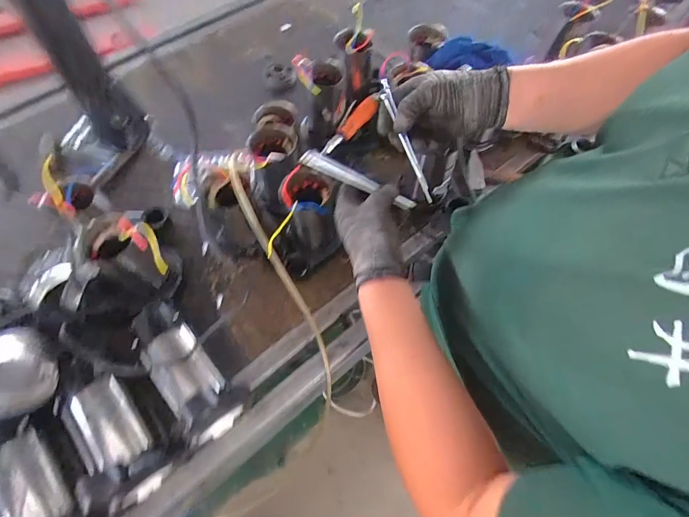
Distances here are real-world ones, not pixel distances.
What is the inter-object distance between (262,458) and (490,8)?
5.478ft

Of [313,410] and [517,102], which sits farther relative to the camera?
[313,410]

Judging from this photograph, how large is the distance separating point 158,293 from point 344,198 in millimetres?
454

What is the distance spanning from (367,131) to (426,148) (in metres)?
0.43

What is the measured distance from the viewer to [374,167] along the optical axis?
2.849 ft

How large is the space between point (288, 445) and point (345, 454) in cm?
20.9

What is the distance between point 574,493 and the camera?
247 mm

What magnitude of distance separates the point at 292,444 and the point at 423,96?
46.73 inches

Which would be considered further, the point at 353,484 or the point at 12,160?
the point at 353,484

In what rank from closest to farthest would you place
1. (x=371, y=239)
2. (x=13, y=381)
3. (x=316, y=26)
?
1. (x=371, y=239)
2. (x=13, y=381)
3. (x=316, y=26)

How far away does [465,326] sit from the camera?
405 millimetres

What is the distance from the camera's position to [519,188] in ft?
1.26

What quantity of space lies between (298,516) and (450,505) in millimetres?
1117

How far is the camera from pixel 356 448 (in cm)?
126.5

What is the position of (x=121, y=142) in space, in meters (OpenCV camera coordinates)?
(-0.293, -0.152, 0.459)

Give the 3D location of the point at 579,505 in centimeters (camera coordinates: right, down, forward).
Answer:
(16.3, 17.1, 24.2)

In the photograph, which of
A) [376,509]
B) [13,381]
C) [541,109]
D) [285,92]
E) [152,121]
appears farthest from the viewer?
[376,509]

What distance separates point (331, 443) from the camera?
4.112 ft

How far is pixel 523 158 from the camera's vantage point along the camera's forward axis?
0.84 m

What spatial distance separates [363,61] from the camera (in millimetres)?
816

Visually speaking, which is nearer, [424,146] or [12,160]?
[424,146]

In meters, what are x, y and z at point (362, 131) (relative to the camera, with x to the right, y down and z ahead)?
(0.042, -0.307, 0.845)

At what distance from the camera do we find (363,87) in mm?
894
